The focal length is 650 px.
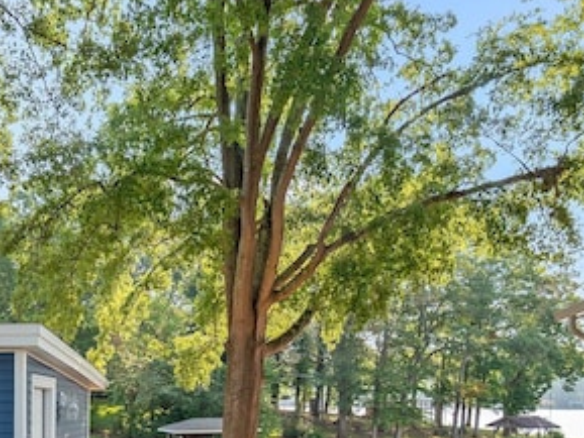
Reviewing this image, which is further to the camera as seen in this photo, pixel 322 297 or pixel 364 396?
pixel 364 396

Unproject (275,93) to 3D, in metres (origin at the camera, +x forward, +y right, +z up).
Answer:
(6.70, -0.19, 1.24)

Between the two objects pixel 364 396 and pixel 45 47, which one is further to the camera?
pixel 364 396

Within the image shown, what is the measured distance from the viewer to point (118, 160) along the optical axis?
24.1 ft

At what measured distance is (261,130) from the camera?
27.9 ft

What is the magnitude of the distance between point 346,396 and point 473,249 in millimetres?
20831

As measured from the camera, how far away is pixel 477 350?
30257 millimetres

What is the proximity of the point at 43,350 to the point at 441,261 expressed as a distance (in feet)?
19.0

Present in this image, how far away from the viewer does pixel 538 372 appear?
31.8 metres

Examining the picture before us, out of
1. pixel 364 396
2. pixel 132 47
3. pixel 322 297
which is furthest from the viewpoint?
pixel 364 396

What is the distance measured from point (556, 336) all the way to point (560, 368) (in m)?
2.39

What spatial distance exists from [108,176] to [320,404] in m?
29.6

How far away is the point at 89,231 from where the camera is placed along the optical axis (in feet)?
25.4

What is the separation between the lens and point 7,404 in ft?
16.3

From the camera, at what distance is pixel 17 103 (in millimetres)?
8178

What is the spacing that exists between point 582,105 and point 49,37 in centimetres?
685

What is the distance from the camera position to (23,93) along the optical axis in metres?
8.11

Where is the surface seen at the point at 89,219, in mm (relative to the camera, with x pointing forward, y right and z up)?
(7547, -2422, 0)

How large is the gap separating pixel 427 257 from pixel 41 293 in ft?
16.7

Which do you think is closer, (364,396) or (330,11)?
(330,11)

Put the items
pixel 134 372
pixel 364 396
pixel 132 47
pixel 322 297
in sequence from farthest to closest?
pixel 364 396 > pixel 134 372 > pixel 322 297 > pixel 132 47

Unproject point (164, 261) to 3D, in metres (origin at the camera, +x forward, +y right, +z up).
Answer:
(9.25, -1.86, -0.62)

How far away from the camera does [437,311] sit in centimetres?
3035
